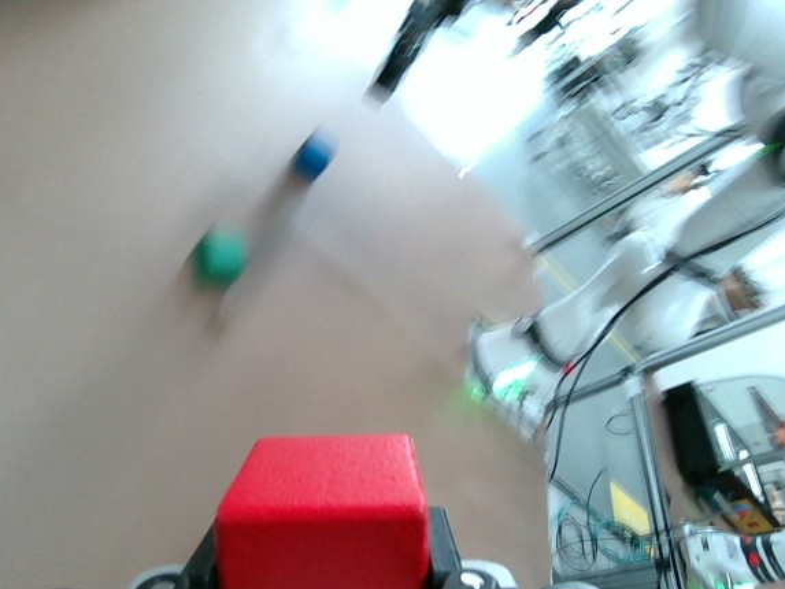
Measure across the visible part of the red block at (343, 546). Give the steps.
Physical size ≈ 4.9 cm
Edges: (217, 546), (428, 546)
Size in pixels = 428 - 217 = 211 px
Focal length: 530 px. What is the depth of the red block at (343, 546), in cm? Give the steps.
Distance from the camera = focal length × physical size / size in pixels = 530 × 4.9 / 211 = 12.3 cm
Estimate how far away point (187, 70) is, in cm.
87.5
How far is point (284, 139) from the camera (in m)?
0.983
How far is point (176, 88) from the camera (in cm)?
83.4
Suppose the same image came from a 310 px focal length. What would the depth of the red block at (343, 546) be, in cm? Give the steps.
Distance from the camera = focal length × physical size / size in pixels = 310 × 4.9 / 211 = 7.2 cm
